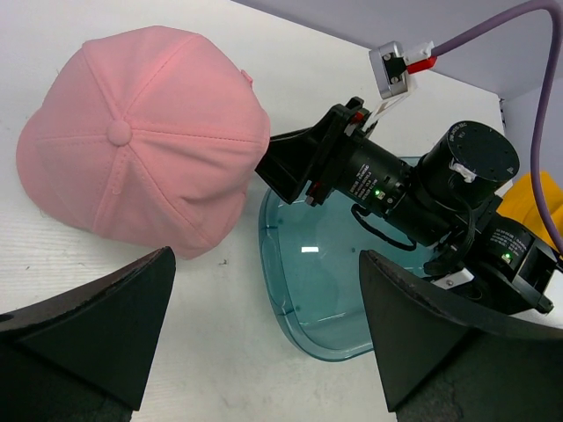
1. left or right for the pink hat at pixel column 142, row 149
Left
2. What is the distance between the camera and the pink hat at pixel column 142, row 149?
214 mm
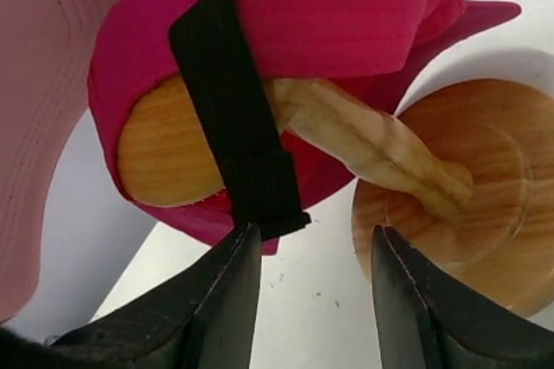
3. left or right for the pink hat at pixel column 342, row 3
Right
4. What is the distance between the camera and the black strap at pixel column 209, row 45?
137 mm
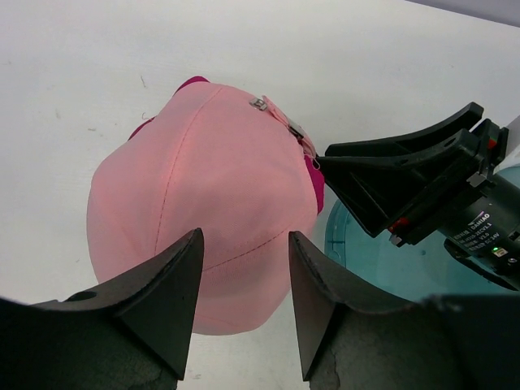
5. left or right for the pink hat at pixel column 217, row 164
Left
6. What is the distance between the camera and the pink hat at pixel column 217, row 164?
170 mm
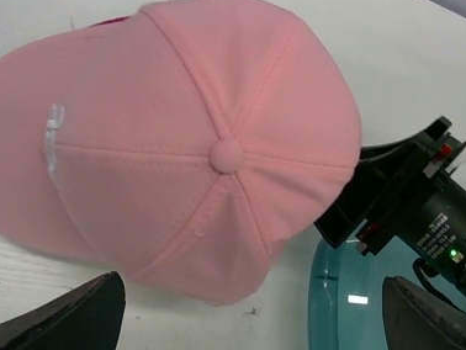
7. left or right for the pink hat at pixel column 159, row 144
Left
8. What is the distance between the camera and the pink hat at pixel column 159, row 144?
211 mm
